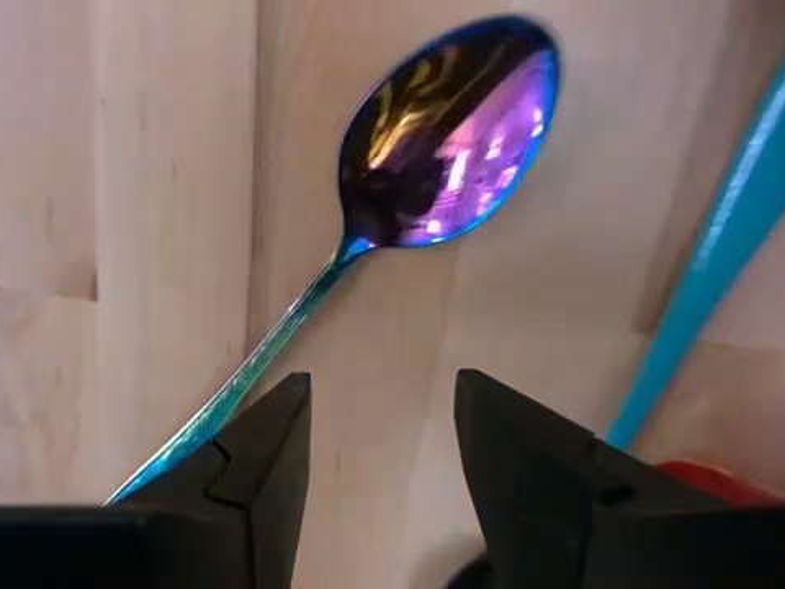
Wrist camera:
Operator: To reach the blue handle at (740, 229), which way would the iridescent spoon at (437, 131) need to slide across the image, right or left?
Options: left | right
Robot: right
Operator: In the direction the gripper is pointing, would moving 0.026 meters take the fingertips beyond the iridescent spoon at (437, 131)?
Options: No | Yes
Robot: Yes
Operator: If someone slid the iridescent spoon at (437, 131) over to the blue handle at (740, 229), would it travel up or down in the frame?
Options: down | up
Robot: down
